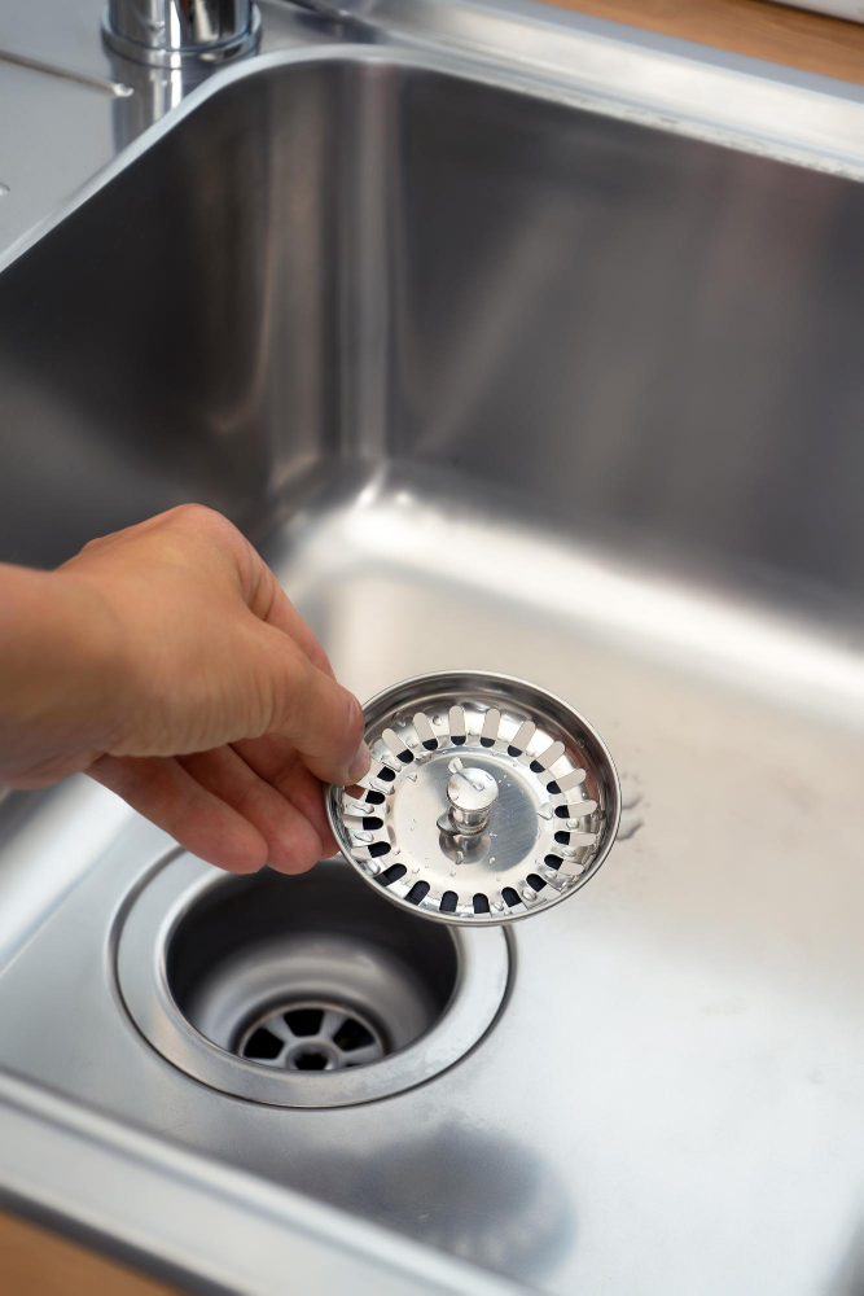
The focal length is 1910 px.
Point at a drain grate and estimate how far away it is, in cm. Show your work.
Pixel: (312, 1038)
Endpoints: (240, 1038), (384, 1038)
Span in the image = 384 - 240 = 144 px
Real span: about 4.4 cm
Depth = focal length * real span / span in the image = 1910 * 4.4 / 144 = 58.4 cm
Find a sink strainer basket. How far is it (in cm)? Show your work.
Pixel: (477, 800)
Endpoints: (327, 795), (619, 802)
Span in the image = sqrt((619 - 327)^2 + (802 - 795)^2) = 292 px
Real span: about 8.2 cm
Depth = focal length * real span / span in the image = 1910 * 8.2 / 292 = 53.6 cm
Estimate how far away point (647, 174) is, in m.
0.59
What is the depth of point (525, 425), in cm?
65.5
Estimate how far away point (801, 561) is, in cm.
63.9
